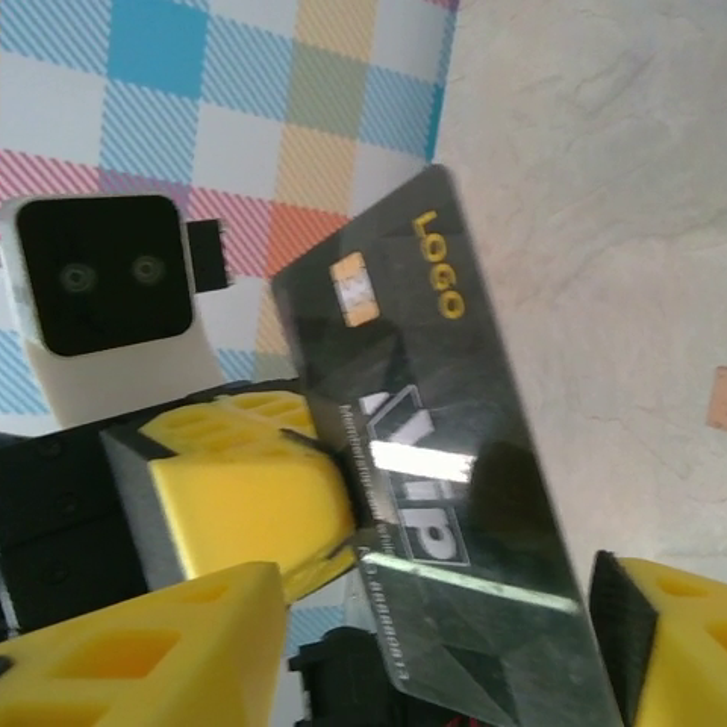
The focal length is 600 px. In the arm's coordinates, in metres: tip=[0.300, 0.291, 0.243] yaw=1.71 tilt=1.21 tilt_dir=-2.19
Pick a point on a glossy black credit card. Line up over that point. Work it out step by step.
Glossy black credit card: pixel (423, 439)
Going straight down, the gripper lands at: (460, 588)
Gap right in the picture ≈ 0.003 m
Gap up in the picture ≈ 0.023 m
Picture right, in the arm's axes = (cos(yaw), sin(yaw)) = (cos(1.71), sin(1.71)) = (-0.139, 0.990)
Picture up, in the arm's axes = (-sin(yaw), cos(yaw)) = (-0.990, -0.139)
Move = gap right * picture right + gap up * picture up = 0.003 * (-0.139, 0.990) + 0.023 * (-0.990, -0.139) = (-0.023, 0.000) m
Target = tip + move = (0.300, 0.291) + (-0.023, 0.000) = (0.277, 0.291) m
Distance to move = sqrt((-0.023)^2 + 0.000^2) = 0.023 m
Lined up to begin with (within 0.02 m)? 0.023 >= 0.02, so no
